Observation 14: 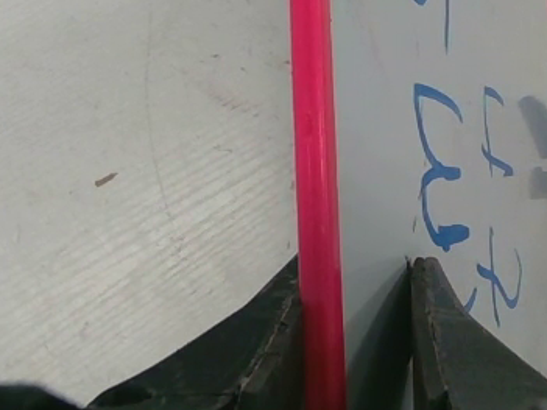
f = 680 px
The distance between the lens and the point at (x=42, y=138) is 0.383 m.
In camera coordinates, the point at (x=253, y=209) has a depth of 0.380 m.
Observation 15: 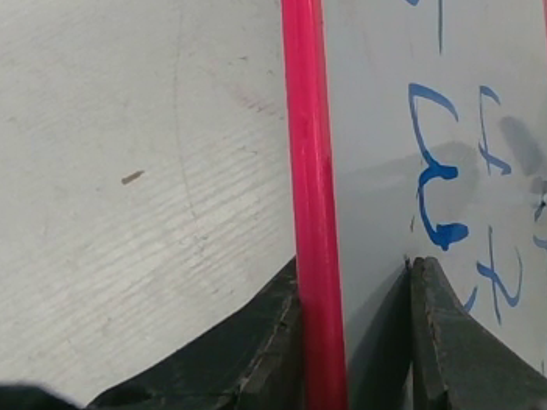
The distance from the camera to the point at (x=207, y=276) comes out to 0.379 m.
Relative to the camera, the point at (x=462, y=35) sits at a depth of 0.219 m.
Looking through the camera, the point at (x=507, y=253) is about 0.242 m away.
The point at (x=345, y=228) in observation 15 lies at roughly 0.127 m from the camera.
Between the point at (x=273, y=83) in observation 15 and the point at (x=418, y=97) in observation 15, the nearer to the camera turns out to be the point at (x=418, y=97) in observation 15.
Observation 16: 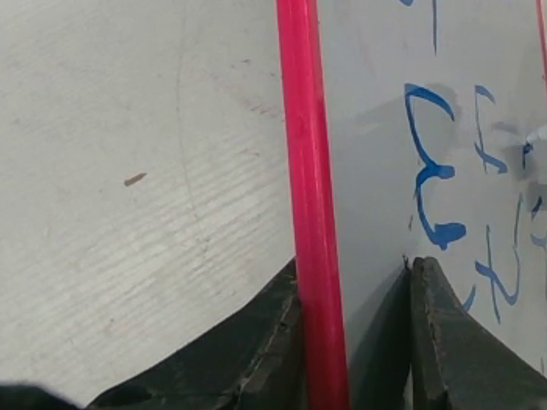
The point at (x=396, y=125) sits 0.153 m from the camera.
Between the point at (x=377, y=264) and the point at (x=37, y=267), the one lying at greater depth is the point at (x=37, y=267).
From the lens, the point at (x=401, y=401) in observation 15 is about 0.139 m away.
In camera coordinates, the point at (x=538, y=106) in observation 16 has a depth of 0.341 m.
